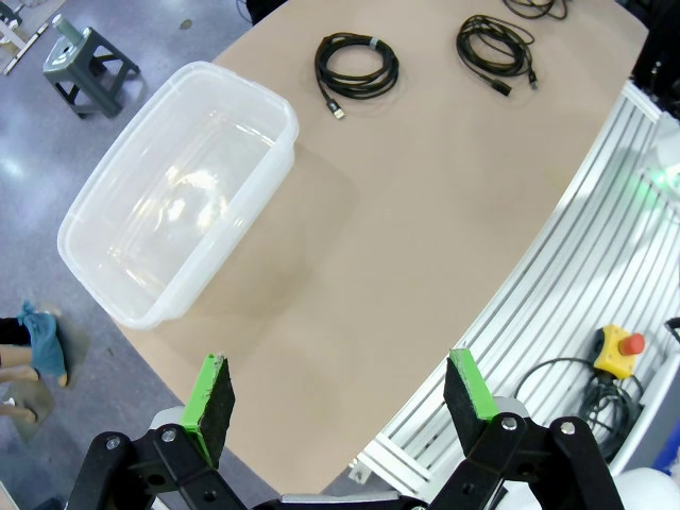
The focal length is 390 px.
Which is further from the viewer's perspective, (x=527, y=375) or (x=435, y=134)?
(x=527, y=375)

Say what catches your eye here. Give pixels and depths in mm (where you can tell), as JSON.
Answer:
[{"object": "thin coil", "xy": [358, 64], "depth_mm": 573}, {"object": "clear plastic bin", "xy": [182, 203]}]

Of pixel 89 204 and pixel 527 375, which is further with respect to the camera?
pixel 527 375

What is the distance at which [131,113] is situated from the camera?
164.8 cm

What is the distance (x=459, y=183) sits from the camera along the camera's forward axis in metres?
0.522

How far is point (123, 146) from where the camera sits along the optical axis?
18.31 inches

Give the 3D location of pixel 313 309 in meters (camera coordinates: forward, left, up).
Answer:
(0.502, 0.031, -0.063)

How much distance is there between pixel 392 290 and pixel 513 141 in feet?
0.978

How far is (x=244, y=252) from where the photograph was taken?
525 millimetres

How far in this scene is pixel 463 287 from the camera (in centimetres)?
49.3

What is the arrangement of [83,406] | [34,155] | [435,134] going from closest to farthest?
[435,134] → [83,406] → [34,155]

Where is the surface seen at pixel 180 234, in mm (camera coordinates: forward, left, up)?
(528, 229, 40)

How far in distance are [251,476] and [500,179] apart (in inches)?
52.37

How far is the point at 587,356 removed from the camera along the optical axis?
0.596 metres

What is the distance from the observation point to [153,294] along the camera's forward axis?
19.97 inches

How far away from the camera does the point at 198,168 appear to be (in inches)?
21.51

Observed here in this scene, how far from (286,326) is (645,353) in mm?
702

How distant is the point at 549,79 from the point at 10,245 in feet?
7.893
